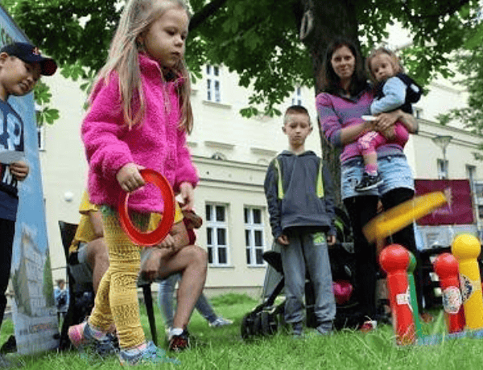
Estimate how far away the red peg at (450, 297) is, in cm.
336.1
